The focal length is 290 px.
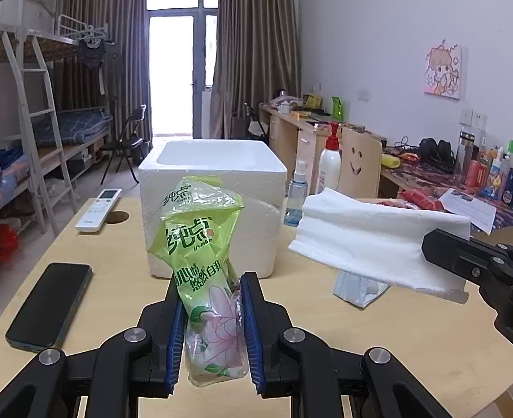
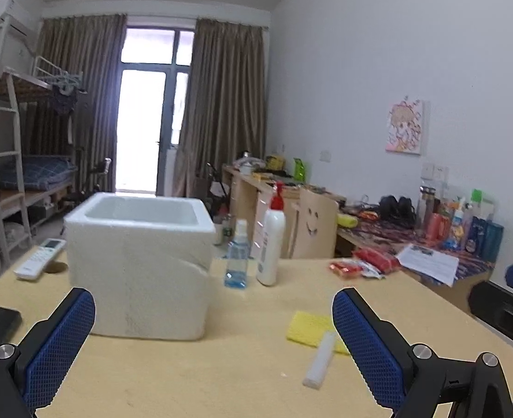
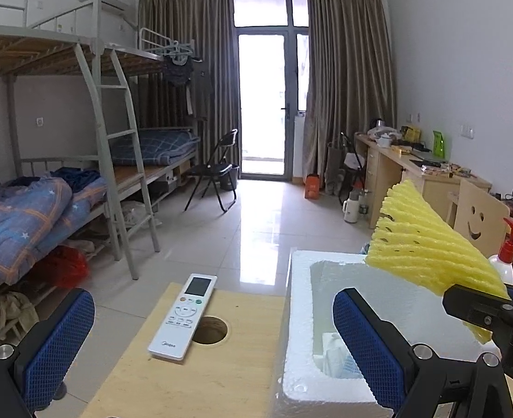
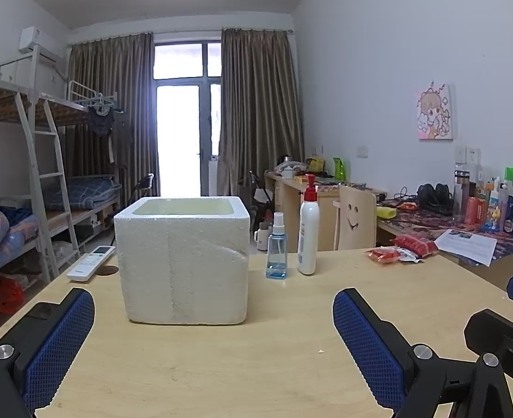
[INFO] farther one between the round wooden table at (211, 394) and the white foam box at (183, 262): the white foam box
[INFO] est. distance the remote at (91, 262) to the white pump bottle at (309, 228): 45.8 centimeters
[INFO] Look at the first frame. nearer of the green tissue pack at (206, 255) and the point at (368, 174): the green tissue pack at (206, 255)
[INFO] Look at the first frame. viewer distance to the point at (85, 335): 26.0 centimeters
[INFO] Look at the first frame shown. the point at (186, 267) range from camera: 9.9 centimeters
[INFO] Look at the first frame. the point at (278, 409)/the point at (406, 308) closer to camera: the point at (278, 409)
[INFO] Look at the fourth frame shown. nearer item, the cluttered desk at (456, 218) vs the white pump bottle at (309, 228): the white pump bottle
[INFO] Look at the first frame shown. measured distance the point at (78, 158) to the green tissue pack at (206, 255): 316.4 centimeters
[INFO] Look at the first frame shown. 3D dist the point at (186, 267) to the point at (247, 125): 331.7 centimeters
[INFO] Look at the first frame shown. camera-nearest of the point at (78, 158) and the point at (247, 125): the point at (78, 158)
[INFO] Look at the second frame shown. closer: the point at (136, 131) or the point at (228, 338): the point at (228, 338)
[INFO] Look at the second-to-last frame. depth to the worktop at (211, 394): 28.1 centimeters
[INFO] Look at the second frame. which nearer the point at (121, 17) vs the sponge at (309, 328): the sponge at (309, 328)
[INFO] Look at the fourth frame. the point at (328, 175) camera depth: 298.5 centimeters
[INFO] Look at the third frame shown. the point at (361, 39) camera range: 287.6 centimeters
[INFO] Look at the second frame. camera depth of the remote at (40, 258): 42.6 centimeters
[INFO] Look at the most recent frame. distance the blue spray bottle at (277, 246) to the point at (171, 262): 24.1 centimeters
